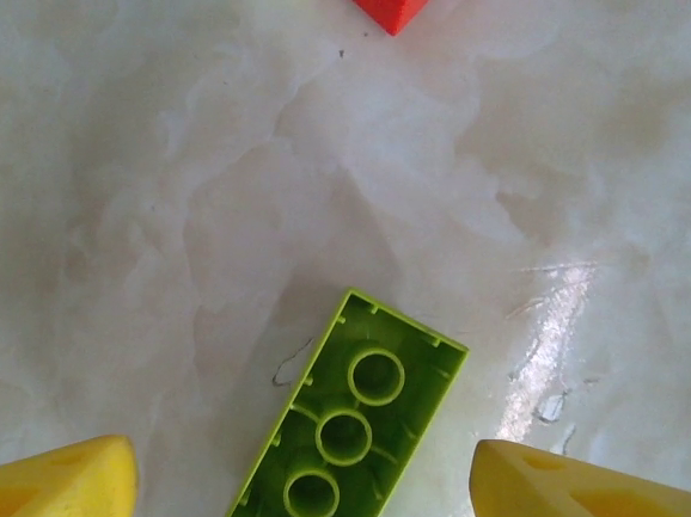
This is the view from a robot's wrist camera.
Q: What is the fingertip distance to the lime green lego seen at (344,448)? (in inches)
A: 0.9
